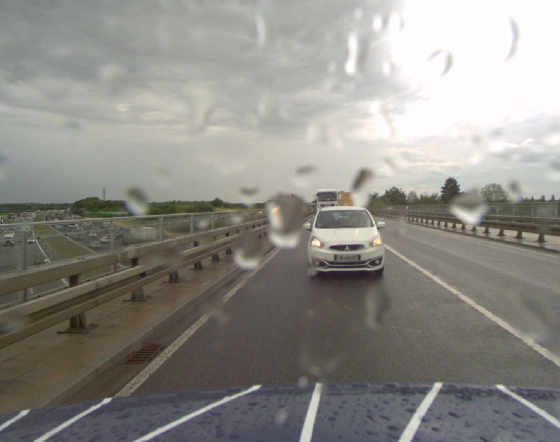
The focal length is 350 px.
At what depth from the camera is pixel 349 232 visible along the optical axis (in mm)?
7982

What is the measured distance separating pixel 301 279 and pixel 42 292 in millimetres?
4994

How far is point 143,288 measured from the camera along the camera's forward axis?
5476mm

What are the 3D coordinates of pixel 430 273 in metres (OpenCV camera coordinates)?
(3.49, 1.20, 7.75)

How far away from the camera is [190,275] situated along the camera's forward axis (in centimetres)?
822

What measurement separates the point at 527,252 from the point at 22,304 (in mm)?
11725

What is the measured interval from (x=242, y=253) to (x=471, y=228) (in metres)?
13.2

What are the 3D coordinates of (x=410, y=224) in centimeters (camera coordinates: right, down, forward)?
(961, 22, 2461)

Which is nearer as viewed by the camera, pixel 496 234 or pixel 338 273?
pixel 338 273

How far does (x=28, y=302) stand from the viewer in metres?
3.78

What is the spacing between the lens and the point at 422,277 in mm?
7356

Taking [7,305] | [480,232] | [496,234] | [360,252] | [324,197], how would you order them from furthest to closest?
[324,197] > [480,232] > [496,234] > [360,252] > [7,305]

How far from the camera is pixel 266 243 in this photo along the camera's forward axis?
15.2m

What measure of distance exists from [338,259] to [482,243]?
26.0 feet

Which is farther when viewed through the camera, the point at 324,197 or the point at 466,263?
the point at 324,197

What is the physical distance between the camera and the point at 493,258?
8.99 meters

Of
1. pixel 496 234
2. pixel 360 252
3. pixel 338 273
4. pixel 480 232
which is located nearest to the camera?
pixel 360 252

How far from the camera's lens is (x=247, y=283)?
7793 mm

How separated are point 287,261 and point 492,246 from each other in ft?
23.7

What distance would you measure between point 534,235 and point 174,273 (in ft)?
36.4

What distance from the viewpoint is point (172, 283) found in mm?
7096

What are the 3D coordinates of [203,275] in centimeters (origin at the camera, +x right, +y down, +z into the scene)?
(-169, 125, 849)

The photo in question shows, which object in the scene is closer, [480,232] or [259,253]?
[259,253]
